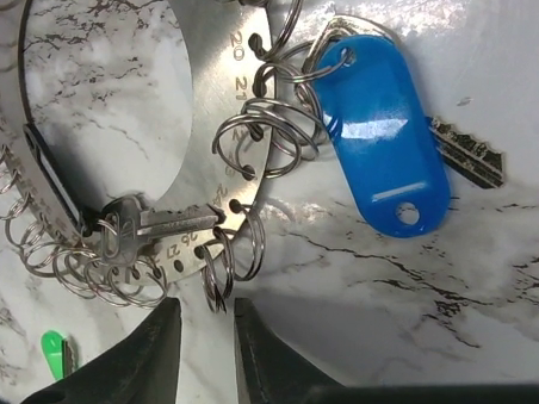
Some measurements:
To touch the blue-tagged key at (373, 118), would the camera have to travel farther than the silver key at (141, 227) is from it?
A. no B. yes
A
To swap the places of the silver key at (141, 227) and the blue-tagged key at (373, 118), which way in the image must the blue-tagged key at (373, 118) move, left or right?
A. right B. left
B
Suppose another picture is butted against this photo's left edge. Is the silver key at (141, 227) nearer that shared border than the opposite edge?
A. no B. yes
B
